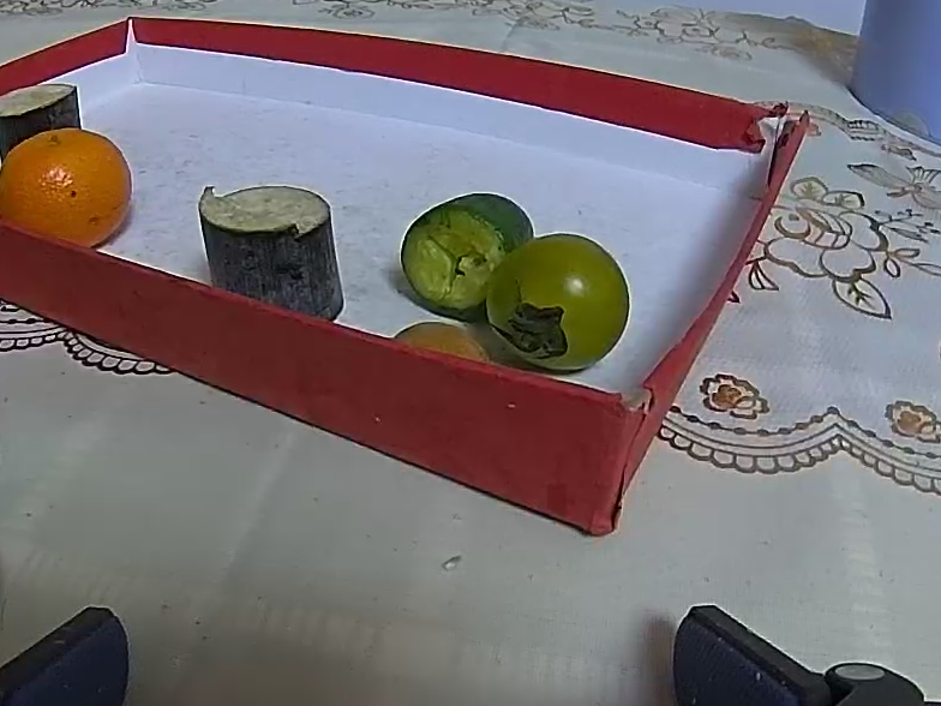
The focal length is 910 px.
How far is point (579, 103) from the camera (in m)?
0.320
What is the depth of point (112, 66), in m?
0.403
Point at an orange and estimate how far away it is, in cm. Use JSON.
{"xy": [66, 179], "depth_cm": 25.4}
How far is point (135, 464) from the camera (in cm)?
19.8
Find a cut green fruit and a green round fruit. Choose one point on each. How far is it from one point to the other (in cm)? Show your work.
Cut green fruit: pixel (454, 244), depth ≈ 23.3 cm
Green round fruit: pixel (561, 298), depth ≈ 20.3 cm
Offset in the image plane ≈ 2.9 cm
Depth offset = 23.3 - 20.3 = 3.0 cm
Total distance = √(offset in the image plane² + depth offset²) = √(2.9² + 3.0²) = 4.2 cm
